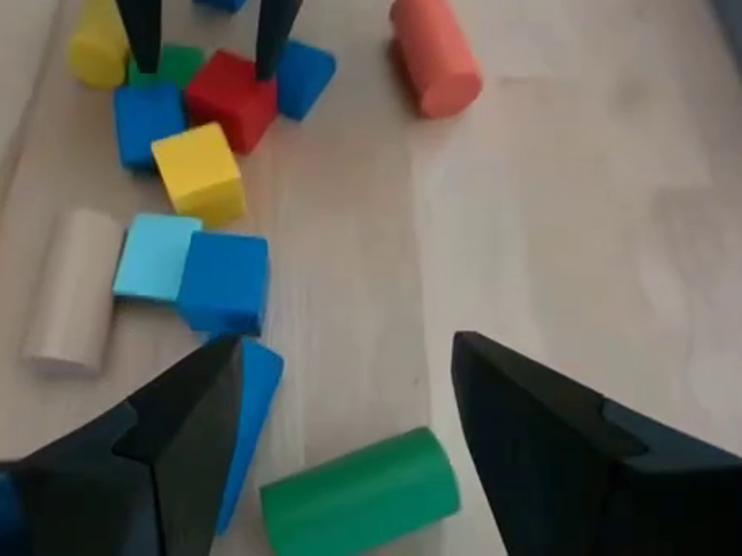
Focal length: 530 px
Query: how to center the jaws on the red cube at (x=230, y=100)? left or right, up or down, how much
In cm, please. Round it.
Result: left by 4; up by 4
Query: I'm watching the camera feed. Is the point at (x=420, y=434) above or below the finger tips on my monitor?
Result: below
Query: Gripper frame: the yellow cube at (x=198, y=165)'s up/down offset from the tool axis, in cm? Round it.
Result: up by 2
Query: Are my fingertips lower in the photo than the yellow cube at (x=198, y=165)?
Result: yes
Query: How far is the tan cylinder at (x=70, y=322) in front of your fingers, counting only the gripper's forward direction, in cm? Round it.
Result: 7
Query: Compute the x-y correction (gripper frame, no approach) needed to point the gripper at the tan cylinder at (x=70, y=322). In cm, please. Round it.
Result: left by 9; down by 3
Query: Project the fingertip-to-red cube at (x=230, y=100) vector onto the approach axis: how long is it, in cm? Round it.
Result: 14
